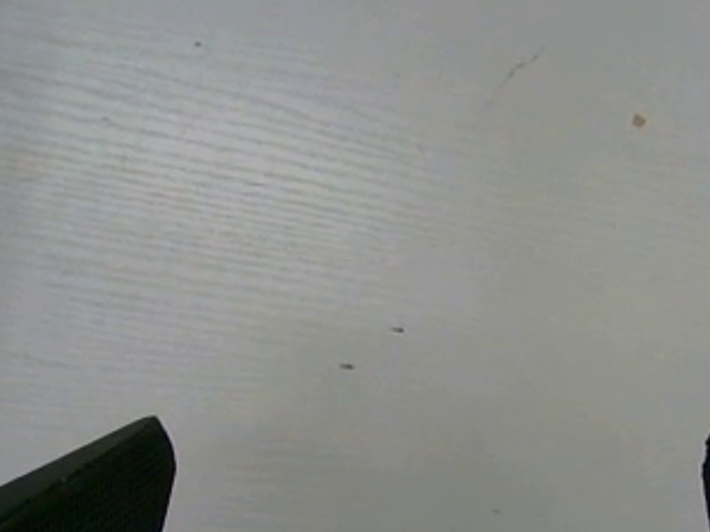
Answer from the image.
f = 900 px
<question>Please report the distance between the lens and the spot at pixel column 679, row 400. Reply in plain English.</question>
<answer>The depth is 322 mm.</answer>
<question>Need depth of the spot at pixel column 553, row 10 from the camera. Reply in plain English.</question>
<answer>About 343 mm.</answer>
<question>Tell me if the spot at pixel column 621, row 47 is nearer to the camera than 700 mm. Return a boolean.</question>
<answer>true</answer>
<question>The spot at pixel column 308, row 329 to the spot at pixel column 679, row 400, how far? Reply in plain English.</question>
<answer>It comes to 140 mm.</answer>
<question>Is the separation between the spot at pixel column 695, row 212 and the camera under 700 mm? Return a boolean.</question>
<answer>true</answer>
